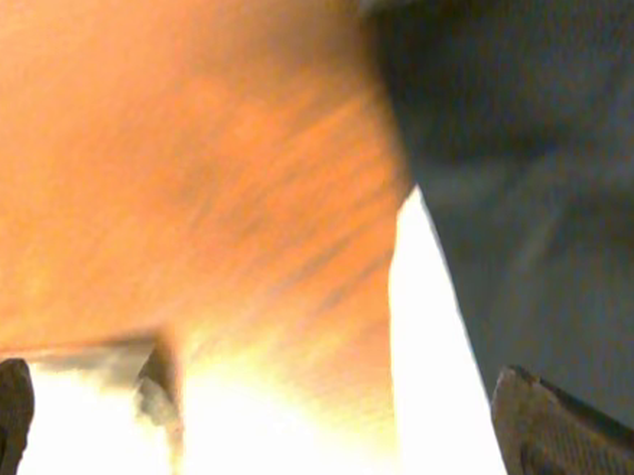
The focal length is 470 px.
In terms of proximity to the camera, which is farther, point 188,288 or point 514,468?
point 188,288

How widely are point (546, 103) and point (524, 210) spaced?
51 millimetres

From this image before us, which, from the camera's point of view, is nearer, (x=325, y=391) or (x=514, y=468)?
(x=514, y=468)

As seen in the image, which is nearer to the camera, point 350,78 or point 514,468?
point 514,468

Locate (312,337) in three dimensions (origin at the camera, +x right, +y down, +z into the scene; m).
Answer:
(-0.003, 0.050, 0.239)

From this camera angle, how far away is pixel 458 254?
0.760 feet

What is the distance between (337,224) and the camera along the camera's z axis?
238mm

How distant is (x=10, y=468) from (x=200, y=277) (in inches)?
6.25

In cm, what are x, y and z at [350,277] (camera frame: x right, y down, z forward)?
(1.6, 2.0, 23.8)

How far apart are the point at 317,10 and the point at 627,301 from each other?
7.88 inches

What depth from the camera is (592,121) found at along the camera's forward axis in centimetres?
22.7

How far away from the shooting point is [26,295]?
9.59 inches

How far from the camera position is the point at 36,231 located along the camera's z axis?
244 mm

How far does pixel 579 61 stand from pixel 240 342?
210 millimetres

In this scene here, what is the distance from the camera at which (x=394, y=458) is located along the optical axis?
0.24 metres

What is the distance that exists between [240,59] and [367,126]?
75 millimetres

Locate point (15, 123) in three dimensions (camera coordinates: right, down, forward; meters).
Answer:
(-0.170, -0.064, 0.244)

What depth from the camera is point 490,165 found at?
0.752 ft

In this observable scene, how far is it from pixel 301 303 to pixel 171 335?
7.1 cm

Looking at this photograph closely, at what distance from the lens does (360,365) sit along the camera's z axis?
0.24m

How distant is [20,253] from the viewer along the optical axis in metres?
0.24
